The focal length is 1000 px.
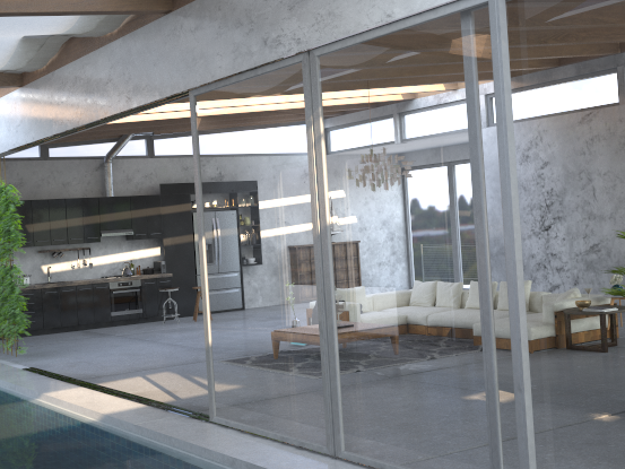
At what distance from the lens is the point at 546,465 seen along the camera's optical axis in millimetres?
5208

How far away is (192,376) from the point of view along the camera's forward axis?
35.9 ft

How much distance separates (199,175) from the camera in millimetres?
8192

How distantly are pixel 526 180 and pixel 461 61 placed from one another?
764mm

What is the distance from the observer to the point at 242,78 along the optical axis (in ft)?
24.5

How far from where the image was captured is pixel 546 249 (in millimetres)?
5111

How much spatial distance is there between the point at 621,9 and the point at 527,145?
870 mm

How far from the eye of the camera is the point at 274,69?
709 cm

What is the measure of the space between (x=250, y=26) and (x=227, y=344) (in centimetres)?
248

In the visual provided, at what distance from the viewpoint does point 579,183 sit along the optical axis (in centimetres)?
490

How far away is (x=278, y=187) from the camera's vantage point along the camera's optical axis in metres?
7.15

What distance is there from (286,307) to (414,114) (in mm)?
1977

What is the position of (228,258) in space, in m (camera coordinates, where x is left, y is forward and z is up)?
(0.65, 7.85, -0.18)

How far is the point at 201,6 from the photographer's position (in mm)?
7951

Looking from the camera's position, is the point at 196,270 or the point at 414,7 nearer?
the point at 414,7

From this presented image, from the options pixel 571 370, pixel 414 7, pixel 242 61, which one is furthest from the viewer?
pixel 242 61

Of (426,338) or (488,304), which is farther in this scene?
(426,338)

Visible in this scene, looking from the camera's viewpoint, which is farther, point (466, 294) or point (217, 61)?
point (217, 61)

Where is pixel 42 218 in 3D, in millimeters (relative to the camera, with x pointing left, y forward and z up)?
(4639, 17309, 274)

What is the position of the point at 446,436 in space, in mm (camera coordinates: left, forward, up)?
(-770, 5740, -1156)

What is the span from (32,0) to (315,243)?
3080 mm

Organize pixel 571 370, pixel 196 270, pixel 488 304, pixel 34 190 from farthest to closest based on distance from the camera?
pixel 196 270 > pixel 34 190 > pixel 488 304 > pixel 571 370

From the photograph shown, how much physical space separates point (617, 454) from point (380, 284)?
1893 mm
